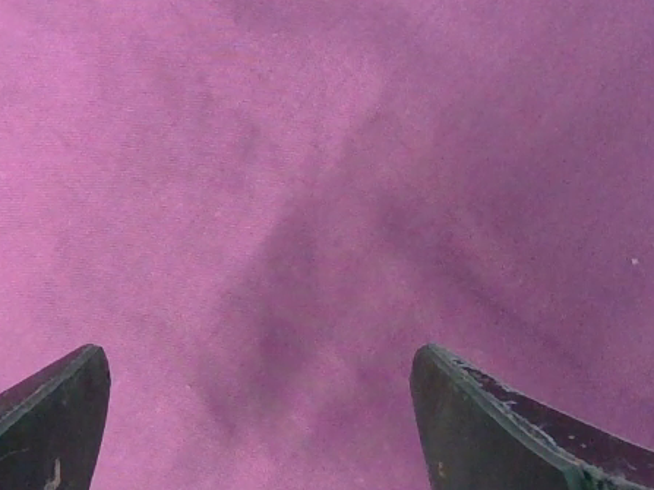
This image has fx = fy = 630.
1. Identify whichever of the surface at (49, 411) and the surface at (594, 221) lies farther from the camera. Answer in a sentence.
Of the surface at (49, 411) and the surface at (594, 221), the camera is farther from the surface at (594, 221).
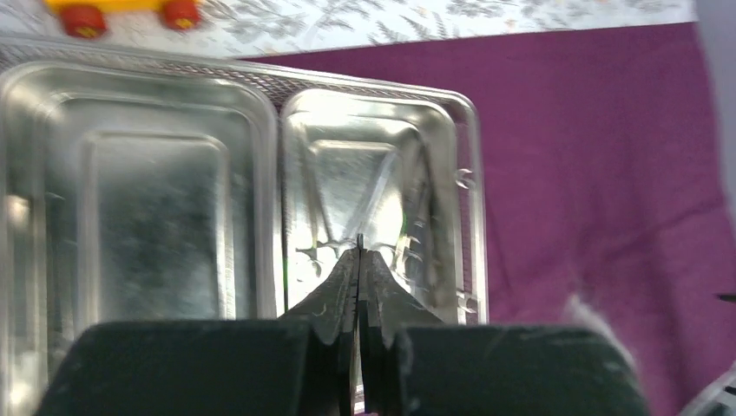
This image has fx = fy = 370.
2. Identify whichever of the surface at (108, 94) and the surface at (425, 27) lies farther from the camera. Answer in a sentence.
Of the surface at (108, 94) and the surface at (425, 27), the camera is farther from the surface at (425, 27).
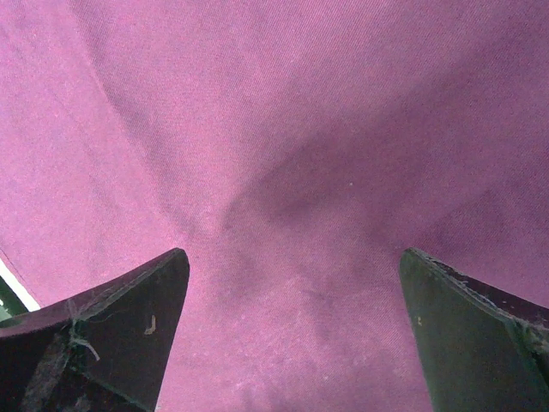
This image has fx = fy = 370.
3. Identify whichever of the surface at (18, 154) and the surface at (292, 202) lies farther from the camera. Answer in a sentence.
Of the surface at (18, 154) and the surface at (292, 202), the camera is farther from the surface at (18, 154).
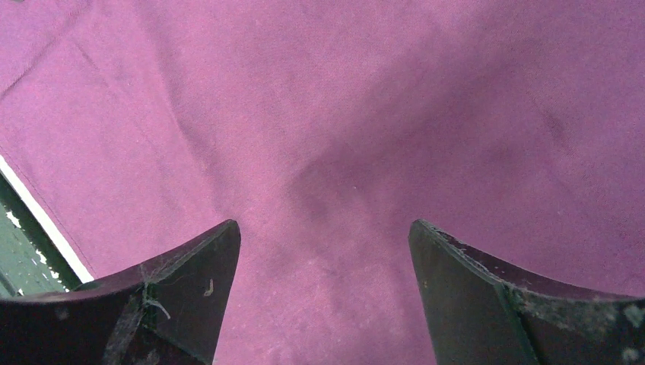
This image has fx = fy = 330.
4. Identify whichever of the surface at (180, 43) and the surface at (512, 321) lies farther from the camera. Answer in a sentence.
Of the surface at (180, 43) and the surface at (512, 321), the camera is farther from the surface at (180, 43).
